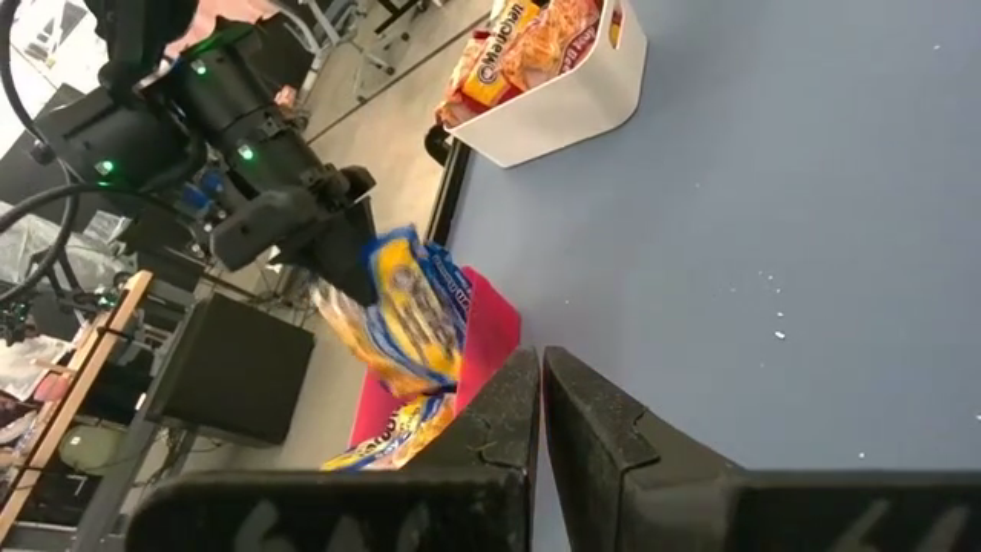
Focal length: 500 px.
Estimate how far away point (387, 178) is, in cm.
301.8
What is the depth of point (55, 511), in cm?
238.0
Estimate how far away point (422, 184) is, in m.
2.641
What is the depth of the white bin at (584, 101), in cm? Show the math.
Physical size: about 18.9 cm
Edge pixels: (494, 162), (645, 36)
Size in the image = sqrt((645 - 494)^2 + (162 - 36)^2) = 197 px
Depth = focal length * physical size / size in the image = 500 * 18.9 / 197 = 48.0 cm
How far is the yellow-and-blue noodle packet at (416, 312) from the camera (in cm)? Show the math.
Physical size: about 11.0 cm
Edge pixels: (360, 358), (464, 274)
Size in the image = sqrt((464 - 360)^2 + (358 - 274)^2) = 134 px
Depth = focal length * physical size / size in the image = 500 * 11.0 / 134 = 41.0 cm
